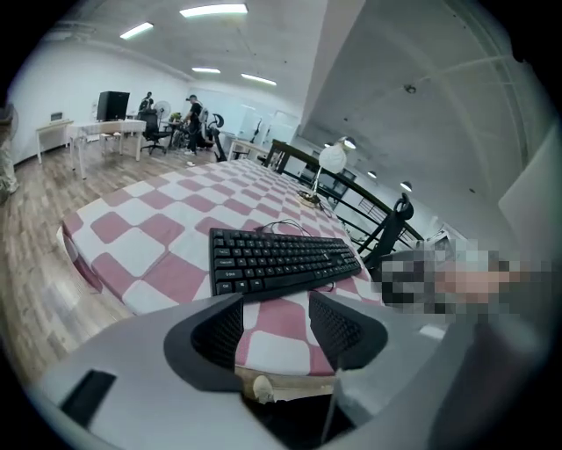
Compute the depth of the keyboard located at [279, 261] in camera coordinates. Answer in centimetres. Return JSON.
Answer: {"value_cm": 26.6}
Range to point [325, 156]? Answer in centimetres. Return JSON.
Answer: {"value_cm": 59.2}
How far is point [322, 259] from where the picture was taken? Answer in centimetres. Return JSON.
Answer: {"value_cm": 33.9}
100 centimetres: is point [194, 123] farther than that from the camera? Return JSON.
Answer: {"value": true}
